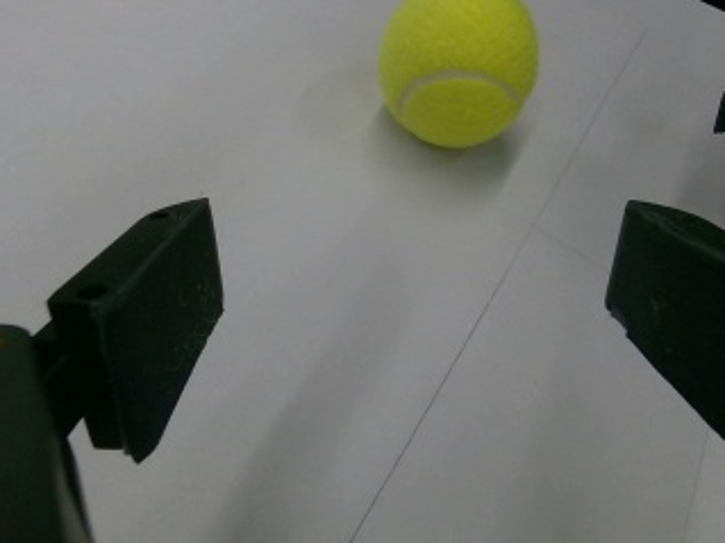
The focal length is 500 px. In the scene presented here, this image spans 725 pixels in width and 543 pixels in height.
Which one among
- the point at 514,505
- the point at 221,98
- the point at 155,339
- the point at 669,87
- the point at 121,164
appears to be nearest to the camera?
the point at 155,339

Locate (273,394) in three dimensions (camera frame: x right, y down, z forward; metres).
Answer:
(-0.029, 0.041, 0.164)

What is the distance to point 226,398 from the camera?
162 millimetres

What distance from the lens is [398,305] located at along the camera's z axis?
185 millimetres

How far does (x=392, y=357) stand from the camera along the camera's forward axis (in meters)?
0.175

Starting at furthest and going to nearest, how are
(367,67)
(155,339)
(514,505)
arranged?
(367,67) > (514,505) > (155,339)

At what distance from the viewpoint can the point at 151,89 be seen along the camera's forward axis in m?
0.225

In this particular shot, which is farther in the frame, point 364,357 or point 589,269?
point 589,269

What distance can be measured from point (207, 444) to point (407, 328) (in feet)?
0.253

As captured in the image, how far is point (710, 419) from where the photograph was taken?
7.4 cm

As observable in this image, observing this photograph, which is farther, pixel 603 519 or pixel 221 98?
pixel 221 98

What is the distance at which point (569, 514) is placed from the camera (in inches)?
6.16

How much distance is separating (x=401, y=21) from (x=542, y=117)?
0.099 meters

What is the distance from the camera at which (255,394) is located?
0.537 feet

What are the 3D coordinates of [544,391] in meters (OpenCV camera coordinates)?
(0.066, 0.044, 0.176)

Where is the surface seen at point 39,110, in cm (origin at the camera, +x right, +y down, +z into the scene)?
(-13.6, -6.8, 21.2)

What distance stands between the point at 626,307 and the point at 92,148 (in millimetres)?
204

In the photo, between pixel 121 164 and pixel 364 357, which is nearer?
pixel 364 357

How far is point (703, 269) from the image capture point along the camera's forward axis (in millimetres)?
74

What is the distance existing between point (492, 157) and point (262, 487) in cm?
16.9

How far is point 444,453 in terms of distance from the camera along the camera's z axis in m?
0.161

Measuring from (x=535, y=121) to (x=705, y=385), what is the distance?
0.646ft

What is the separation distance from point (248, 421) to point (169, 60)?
0.175 metres
